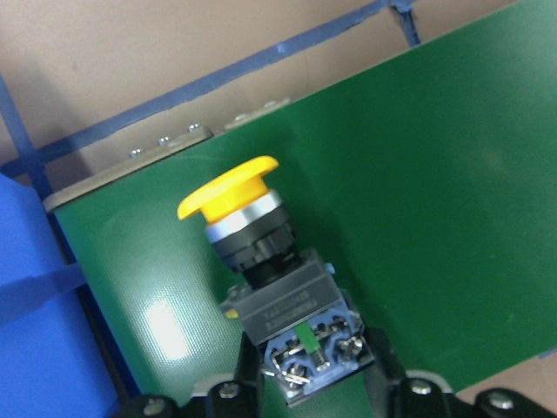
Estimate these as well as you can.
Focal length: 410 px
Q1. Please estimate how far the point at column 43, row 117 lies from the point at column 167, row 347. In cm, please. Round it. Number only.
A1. 16

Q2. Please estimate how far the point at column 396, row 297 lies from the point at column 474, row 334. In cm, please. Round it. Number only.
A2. 4

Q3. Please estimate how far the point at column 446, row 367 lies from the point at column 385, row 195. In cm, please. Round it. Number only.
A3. 9

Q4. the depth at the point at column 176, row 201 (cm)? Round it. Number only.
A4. 19

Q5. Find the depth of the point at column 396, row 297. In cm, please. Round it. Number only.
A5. 20

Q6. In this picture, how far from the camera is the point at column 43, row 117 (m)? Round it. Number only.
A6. 0.24

